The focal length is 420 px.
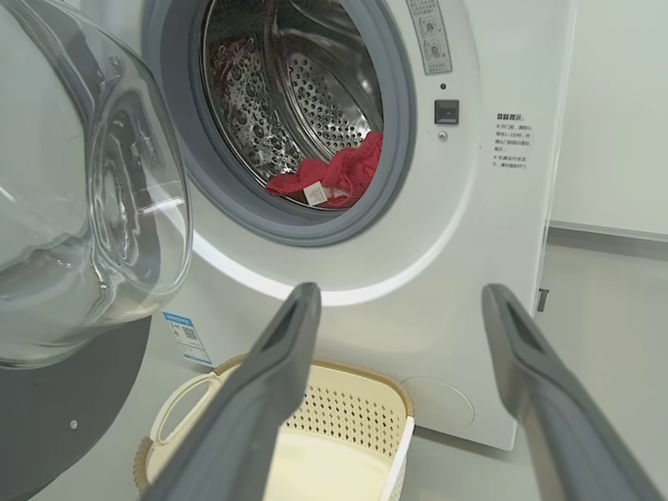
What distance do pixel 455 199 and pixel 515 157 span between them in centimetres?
7.1

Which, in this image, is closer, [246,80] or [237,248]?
[237,248]

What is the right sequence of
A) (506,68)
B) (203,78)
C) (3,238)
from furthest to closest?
(203,78) → (506,68) → (3,238)

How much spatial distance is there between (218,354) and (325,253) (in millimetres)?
299

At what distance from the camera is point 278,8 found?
2.313ft

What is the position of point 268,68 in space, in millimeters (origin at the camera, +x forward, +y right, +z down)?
(725, -110, -308)

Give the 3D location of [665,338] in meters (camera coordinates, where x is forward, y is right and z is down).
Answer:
(0.658, 0.580, 0.154)

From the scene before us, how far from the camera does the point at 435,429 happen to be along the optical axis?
0.54 m

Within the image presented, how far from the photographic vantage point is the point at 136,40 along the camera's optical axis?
459 mm

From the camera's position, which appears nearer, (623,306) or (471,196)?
(471,196)

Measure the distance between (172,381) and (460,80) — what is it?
663mm

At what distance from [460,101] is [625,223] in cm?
73.7

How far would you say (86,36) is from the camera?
31.0 cm

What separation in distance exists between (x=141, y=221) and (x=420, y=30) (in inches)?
10.37

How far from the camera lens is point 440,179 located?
1.241 feet

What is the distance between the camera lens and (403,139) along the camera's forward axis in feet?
1.22

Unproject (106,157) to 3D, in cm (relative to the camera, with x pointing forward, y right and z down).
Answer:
(31.9, -16.3, -6.7)

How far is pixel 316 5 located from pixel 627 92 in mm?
583

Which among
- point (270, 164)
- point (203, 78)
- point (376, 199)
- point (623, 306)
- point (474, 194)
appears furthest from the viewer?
point (623, 306)

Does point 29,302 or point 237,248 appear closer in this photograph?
point 29,302

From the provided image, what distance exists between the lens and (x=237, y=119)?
60.5 cm

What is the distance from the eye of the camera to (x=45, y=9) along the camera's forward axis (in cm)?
28.2

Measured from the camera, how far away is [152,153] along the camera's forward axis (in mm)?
360
